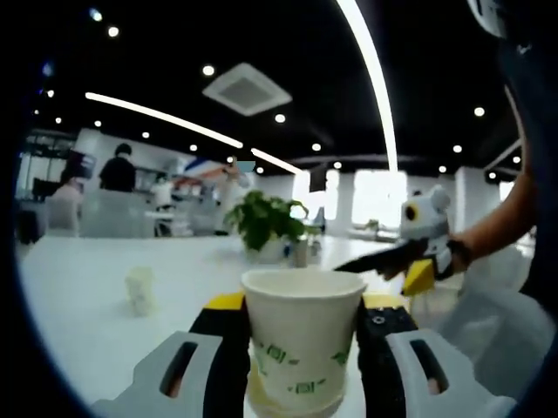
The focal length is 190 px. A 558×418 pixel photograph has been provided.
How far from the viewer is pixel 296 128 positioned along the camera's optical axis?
3.704 meters

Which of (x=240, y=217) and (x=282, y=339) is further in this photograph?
(x=240, y=217)

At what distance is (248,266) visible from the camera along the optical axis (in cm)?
67.3

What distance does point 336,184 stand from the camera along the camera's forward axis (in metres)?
5.662

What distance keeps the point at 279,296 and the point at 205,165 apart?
6042mm

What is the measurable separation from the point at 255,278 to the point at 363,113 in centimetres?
343.5

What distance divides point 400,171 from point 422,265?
18.134 feet

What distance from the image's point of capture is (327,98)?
2.521 meters

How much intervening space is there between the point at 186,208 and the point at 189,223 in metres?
0.222

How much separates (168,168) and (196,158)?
1.001 metres

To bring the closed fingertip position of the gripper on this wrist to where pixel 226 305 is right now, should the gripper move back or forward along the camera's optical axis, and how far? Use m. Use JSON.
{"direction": "back", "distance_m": 0.038}

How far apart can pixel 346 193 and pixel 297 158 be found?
183.5 centimetres

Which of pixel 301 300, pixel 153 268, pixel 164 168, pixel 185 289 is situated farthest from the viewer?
pixel 164 168

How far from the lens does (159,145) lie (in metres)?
3.794

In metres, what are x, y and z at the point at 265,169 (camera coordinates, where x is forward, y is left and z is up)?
(6.652, 1.172, 1.638)

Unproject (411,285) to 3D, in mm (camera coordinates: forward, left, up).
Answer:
(132, -101, -63)

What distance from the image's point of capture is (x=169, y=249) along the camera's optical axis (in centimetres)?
69.7

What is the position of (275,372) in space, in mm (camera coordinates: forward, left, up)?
(77, 12, -91)

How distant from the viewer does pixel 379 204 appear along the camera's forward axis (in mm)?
4914

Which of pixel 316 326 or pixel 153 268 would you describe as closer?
pixel 316 326

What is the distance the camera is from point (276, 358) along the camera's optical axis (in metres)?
0.078

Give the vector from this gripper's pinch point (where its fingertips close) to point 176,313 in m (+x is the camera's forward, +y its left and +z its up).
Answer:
(0.145, 0.235, -0.145)

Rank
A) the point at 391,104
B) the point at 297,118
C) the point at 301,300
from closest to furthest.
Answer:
1. the point at 301,300
2. the point at 391,104
3. the point at 297,118

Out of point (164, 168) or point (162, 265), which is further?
point (164, 168)

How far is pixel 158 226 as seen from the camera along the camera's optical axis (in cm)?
215.8

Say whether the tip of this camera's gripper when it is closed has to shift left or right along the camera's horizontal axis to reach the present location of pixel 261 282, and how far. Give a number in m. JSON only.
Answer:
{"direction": "left", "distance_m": 0.019}

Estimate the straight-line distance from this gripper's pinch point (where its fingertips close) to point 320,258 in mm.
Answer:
729
